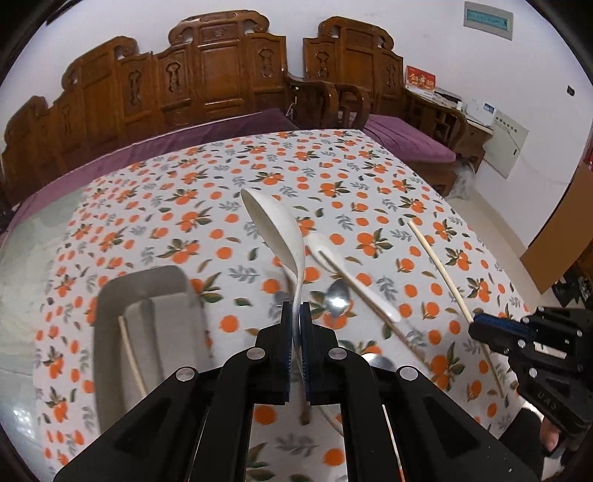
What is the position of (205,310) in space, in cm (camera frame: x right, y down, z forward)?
(-10.5, 6.7, 24.3)

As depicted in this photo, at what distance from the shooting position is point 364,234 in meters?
0.333

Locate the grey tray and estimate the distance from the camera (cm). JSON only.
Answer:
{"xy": [111, 334], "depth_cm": 18.6}

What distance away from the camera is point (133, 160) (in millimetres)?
727

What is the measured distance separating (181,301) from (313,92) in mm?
837

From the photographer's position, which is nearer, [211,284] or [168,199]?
[211,284]

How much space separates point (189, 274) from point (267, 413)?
0.193m

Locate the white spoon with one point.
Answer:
(274,230)

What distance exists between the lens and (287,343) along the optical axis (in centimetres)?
8.9

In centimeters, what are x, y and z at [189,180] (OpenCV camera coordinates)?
(-21.7, -14.7, 41.1)

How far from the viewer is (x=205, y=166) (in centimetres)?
44.6

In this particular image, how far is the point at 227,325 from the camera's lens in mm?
234

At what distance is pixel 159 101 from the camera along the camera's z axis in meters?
0.812

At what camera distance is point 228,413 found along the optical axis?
0.167 ft

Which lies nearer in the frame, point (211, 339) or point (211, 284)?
point (211, 339)

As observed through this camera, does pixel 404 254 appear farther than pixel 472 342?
Yes

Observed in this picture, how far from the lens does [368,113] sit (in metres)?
0.669

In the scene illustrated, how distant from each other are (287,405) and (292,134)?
24.29 inches

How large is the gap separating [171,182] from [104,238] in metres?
0.182
